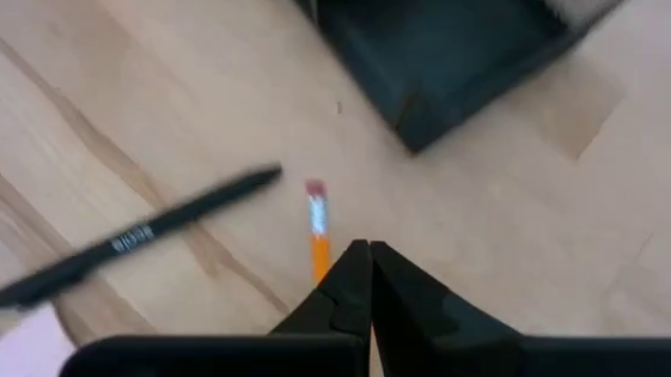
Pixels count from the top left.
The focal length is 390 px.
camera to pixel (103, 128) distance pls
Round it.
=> I'd estimate 0.19 m.
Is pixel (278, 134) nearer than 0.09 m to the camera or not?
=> Nope
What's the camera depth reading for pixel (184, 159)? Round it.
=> Close to 0.19 m.
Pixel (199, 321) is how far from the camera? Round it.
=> About 0.17 m.
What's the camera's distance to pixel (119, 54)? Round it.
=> I'd estimate 0.20 m.
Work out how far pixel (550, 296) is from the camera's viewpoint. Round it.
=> It's 0.17 m away.
